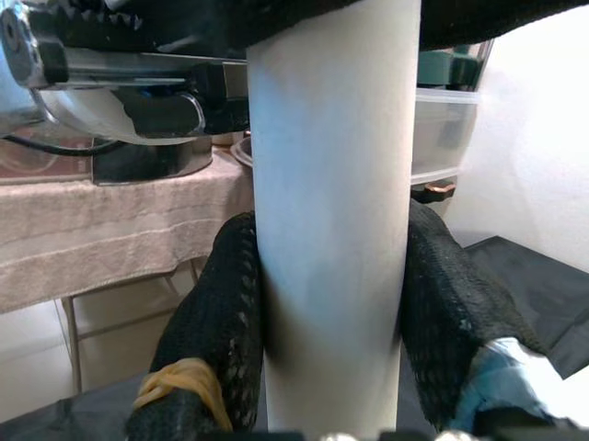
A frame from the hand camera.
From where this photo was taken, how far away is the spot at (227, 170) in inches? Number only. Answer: 32.3
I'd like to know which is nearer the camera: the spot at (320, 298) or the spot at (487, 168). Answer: spot at (320, 298)
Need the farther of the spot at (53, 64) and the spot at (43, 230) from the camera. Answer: spot at (43, 230)
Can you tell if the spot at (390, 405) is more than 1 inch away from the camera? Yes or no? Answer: yes
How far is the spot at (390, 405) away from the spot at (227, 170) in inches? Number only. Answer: 30.3
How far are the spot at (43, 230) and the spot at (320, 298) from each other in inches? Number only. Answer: 27.0
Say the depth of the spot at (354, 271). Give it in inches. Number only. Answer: 2.6
